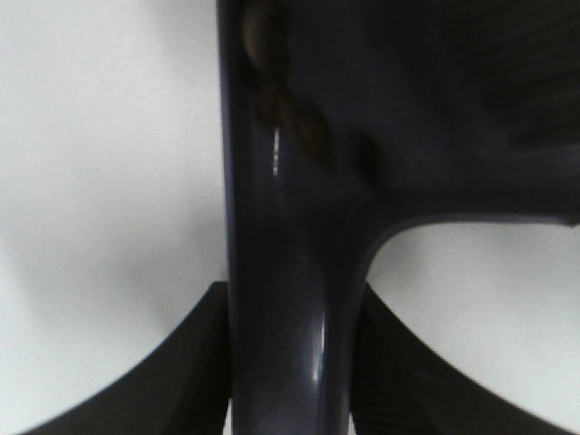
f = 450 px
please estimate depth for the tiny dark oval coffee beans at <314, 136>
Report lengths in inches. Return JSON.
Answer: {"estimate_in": 4.6}
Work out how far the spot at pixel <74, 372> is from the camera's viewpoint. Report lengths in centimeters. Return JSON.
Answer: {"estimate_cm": 13.8}
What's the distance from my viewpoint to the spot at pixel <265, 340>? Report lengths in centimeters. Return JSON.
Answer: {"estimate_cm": 12.6}
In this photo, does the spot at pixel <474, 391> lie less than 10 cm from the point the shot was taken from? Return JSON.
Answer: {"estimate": true}
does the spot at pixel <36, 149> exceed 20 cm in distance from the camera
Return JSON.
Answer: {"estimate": false}
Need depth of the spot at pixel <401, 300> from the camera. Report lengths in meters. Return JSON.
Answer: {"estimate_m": 0.129}
